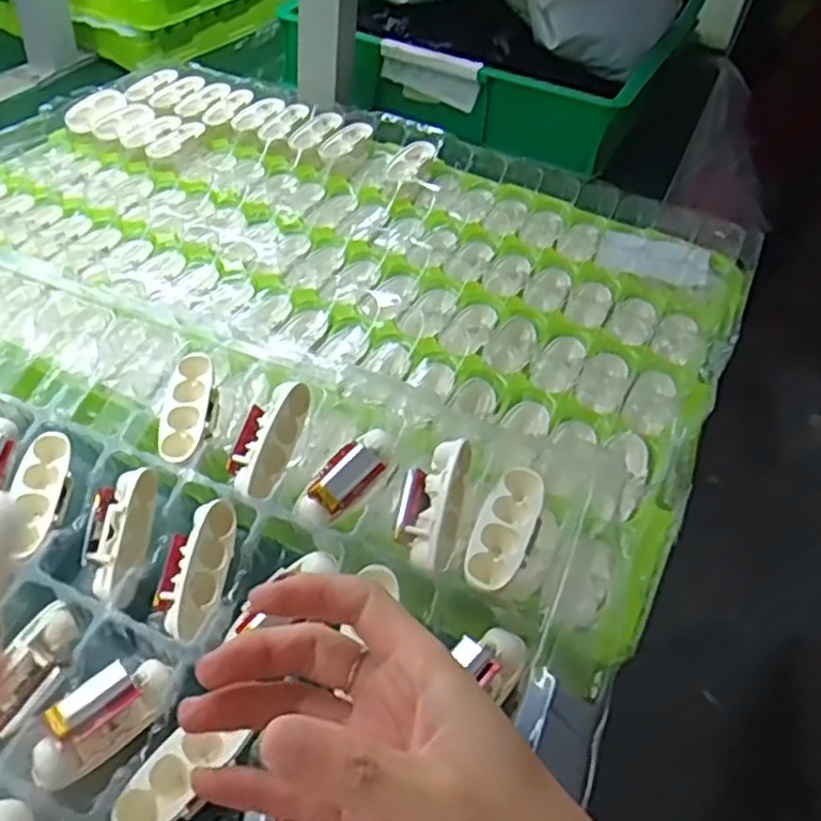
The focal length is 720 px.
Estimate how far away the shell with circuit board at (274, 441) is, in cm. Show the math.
Edges: (293, 381), (244, 495)
Real size ≈ 6.1 cm
Size in the image = sqrt((293 - 244)^2 + (495 - 381)^2) = 124 px
Distance from the camera = focal length * real size / size in the image = 720 * 6.1 / 124 = 35.4 cm
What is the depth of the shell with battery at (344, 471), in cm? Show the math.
Edges: (302, 521), (392, 437)
Real size ≈ 5.9 cm
Size in the image = sqrt((392 - 302)^2 + (521 - 437)^2) = 123 px
Distance from the camera = focal length * real size / size in the image = 720 * 5.9 / 123 = 34.5 cm
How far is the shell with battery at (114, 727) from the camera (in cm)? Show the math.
Edges: (33, 781), (170, 667)
Real size ≈ 7.3 cm
Size in the image = sqrt((170 - 33)^2 + (781 - 667)^2) = 178 px
Distance from the camera = focal length * real size / size in the image = 720 * 7.3 / 178 = 29.5 cm
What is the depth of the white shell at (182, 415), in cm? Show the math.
Edges: (200, 352), (174, 464)
Real size ≈ 5.9 cm
Size in the image = sqrt((200 - 174)^2 + (464 - 352)^2) = 115 px
Distance from the camera = focal length * real size / size in the image = 720 * 5.9 / 115 = 36.9 cm
